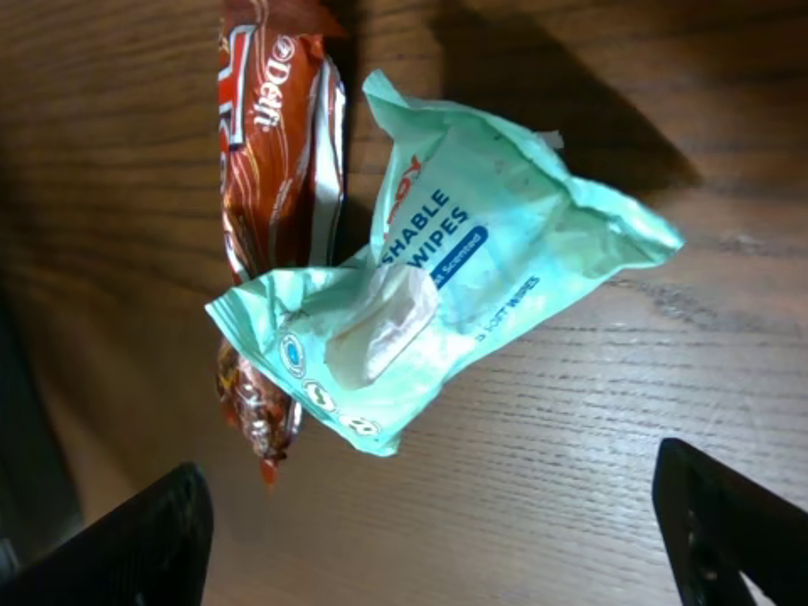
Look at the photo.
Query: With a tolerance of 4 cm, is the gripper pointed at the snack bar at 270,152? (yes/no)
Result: no
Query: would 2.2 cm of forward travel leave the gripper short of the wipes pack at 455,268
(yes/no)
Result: yes
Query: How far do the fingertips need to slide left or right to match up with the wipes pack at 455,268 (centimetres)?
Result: right 0.9 cm
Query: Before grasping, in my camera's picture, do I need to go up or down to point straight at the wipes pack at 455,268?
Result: up
